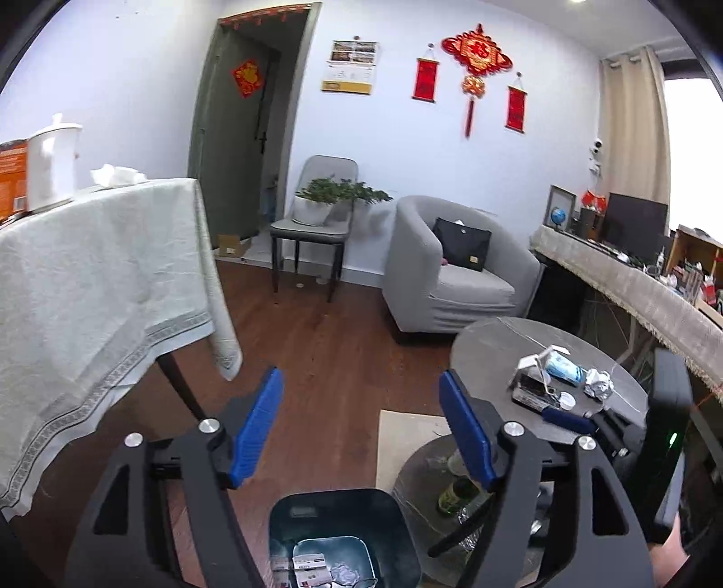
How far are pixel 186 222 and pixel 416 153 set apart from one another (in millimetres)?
1521

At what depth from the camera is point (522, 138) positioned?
1368 millimetres

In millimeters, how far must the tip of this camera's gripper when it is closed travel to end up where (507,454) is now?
79

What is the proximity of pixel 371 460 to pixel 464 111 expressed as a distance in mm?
1881

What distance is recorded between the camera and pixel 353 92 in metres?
1.40

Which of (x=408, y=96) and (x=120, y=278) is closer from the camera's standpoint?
(x=120, y=278)

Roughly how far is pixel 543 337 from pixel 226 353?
67.8cm

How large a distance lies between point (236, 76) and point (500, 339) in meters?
2.63

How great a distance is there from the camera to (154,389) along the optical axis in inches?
30.78

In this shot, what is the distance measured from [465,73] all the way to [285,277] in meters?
1.86

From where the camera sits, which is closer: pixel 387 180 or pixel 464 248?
pixel 464 248

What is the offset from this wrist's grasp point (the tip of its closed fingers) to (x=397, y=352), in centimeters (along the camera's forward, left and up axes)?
(113.5, -17.9, -20.8)

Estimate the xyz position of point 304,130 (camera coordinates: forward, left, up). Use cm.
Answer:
(153.2, 35.4, 109.0)

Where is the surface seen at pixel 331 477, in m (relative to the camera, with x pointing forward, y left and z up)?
(0.666, 0.078, -0.501)

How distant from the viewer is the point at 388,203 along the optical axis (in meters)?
1.68

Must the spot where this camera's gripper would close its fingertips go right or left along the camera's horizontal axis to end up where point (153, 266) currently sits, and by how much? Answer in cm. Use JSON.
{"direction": "left", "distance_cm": 31.5}

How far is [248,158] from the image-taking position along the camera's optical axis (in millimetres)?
2235

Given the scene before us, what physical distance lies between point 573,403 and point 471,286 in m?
0.92

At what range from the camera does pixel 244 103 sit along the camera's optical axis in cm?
186.1

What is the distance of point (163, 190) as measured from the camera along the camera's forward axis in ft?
1.05

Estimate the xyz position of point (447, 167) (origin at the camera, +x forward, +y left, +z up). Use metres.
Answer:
(1.536, -0.552, 0.827)

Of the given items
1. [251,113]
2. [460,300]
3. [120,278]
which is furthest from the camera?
[251,113]

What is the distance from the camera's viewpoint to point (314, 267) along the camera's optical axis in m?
1.91

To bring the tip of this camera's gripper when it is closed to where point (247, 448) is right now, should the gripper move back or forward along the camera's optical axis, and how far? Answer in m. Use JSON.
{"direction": "back", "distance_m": 0.050}

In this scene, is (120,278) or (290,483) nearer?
(120,278)

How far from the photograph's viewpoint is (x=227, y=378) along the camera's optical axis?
570 mm

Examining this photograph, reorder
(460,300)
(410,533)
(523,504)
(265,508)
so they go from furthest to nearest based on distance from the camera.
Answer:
(460,300) > (265,508) > (410,533) > (523,504)
